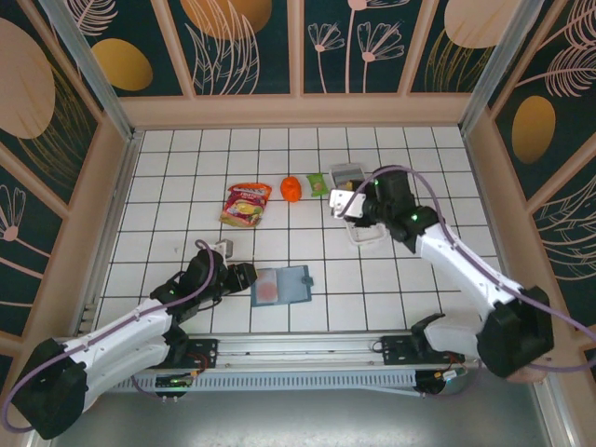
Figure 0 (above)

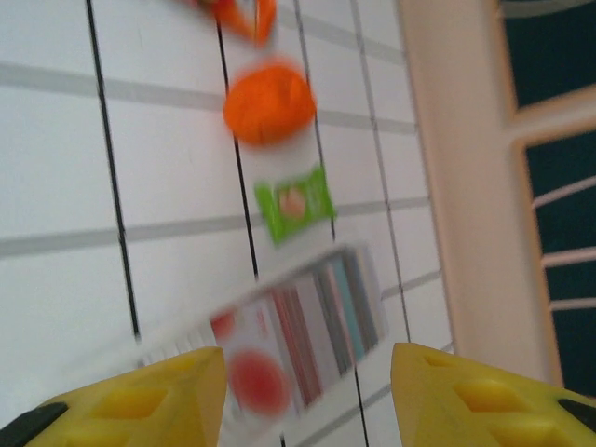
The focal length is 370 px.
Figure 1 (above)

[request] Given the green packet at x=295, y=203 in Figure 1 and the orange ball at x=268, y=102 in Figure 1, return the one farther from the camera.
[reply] the green packet
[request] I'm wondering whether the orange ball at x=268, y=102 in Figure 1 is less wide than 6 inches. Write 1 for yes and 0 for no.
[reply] 1
